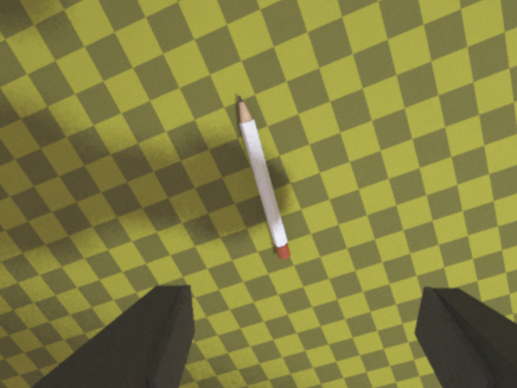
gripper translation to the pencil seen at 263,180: left by 2 centimeters, up by 1 centimeter and forward by 9 centimeters
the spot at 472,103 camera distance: 17 centimeters
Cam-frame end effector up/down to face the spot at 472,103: up
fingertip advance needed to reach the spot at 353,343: 9 centimeters
